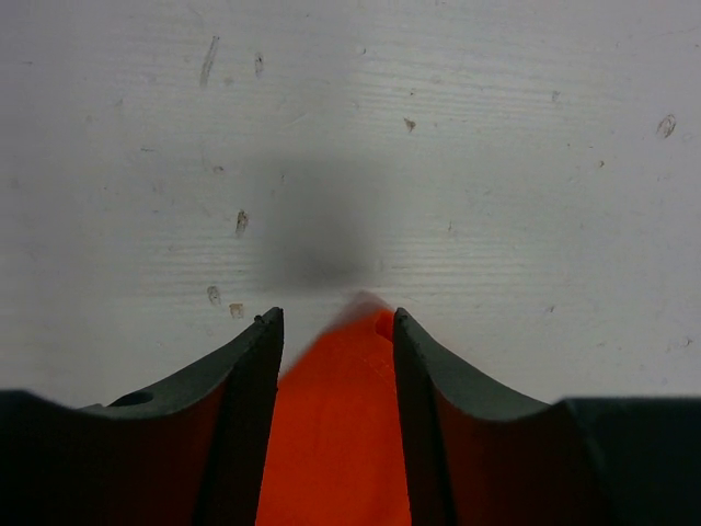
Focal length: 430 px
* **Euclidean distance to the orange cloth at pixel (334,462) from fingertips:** 9.0 centimeters
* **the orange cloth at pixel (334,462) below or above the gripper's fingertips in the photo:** below
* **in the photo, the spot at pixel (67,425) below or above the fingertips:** below
